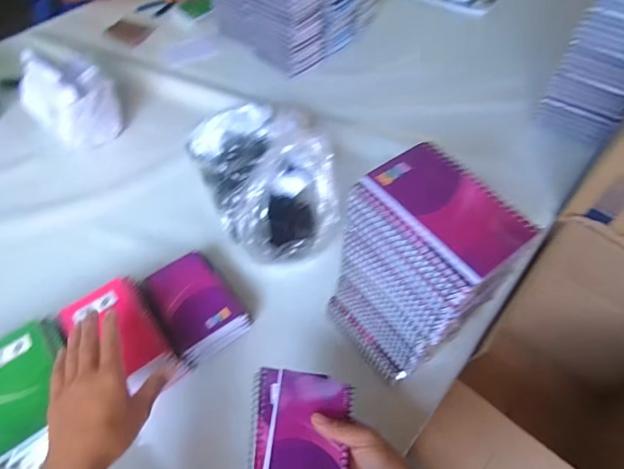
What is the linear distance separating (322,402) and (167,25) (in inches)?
39.44

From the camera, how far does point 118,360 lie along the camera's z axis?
391 mm

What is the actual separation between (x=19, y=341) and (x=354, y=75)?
92.6cm

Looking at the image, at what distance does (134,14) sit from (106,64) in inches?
10.88

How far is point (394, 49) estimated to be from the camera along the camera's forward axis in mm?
1053

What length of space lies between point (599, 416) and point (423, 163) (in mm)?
723

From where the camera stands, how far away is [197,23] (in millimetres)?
1033

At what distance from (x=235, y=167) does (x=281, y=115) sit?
0.143m

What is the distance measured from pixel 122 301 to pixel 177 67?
67.0 cm

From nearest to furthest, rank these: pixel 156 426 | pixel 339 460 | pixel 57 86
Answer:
pixel 339 460 → pixel 156 426 → pixel 57 86

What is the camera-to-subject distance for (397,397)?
50.7 cm

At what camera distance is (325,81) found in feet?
3.483

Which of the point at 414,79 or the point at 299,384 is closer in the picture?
the point at 299,384

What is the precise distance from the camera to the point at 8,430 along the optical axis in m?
0.441

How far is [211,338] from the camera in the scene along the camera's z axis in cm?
52.1

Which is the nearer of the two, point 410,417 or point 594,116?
point 410,417

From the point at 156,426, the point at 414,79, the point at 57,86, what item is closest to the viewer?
the point at 156,426

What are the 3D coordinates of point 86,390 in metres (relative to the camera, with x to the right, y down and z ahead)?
(-0.200, 0.138, 0.362)

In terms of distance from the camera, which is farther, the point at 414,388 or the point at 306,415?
the point at 414,388

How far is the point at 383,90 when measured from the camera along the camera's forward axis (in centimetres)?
105.9

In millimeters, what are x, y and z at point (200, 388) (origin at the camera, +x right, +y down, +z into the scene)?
(-141, 194, 515)

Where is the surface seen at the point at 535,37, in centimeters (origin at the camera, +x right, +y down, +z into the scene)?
(49.0, -43.2, 89.5)

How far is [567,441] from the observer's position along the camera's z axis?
0.803 metres
